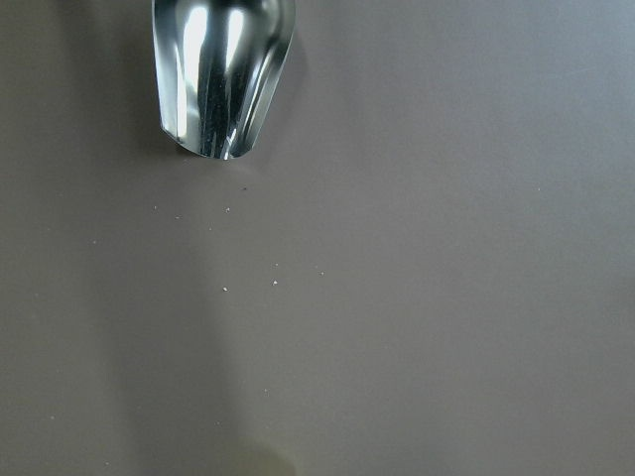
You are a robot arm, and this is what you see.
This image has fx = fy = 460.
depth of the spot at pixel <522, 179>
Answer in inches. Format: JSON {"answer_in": 14.2}
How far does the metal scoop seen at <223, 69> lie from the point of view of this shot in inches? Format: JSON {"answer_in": 12.7}
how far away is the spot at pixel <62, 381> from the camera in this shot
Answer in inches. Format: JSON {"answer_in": 14.2}
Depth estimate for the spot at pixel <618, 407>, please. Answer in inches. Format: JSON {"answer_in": 14.8}
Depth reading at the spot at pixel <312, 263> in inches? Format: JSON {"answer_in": 14.2}
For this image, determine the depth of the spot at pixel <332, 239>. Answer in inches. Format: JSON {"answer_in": 14.1}
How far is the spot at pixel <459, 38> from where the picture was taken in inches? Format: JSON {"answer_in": 13.8}
